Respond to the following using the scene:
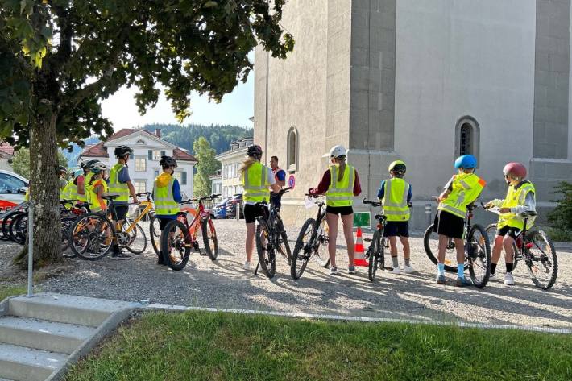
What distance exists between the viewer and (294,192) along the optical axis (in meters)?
23.4

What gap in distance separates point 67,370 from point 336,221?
475 centimetres

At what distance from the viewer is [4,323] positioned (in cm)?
598

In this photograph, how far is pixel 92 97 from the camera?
10.1m

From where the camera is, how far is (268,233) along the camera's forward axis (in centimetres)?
820

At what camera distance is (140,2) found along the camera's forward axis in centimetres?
853

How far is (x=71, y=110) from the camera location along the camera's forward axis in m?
9.45

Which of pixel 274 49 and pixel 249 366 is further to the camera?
pixel 274 49

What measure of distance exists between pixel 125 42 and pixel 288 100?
1563 centimetres

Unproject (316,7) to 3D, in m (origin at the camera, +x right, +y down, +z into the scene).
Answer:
(1.20, -7.29, 21.67)

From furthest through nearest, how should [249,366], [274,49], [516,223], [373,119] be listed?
[373,119]
[274,49]
[516,223]
[249,366]

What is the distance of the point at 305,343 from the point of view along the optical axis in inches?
192

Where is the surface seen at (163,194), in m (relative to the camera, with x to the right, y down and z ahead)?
(-2.04, 0.07, 9.07)

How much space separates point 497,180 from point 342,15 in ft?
27.6

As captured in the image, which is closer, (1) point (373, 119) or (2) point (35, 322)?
(2) point (35, 322)

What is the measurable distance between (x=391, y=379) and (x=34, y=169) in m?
6.81

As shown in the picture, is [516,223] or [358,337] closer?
[358,337]

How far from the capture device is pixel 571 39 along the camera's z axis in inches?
838

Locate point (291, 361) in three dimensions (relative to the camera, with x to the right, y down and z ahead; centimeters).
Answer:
(4, 147, 467)

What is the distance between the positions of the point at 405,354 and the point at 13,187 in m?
13.2

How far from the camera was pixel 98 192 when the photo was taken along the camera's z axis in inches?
422

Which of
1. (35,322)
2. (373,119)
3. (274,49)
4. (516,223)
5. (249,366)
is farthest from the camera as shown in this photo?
(373,119)

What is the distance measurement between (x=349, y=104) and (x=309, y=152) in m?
3.78
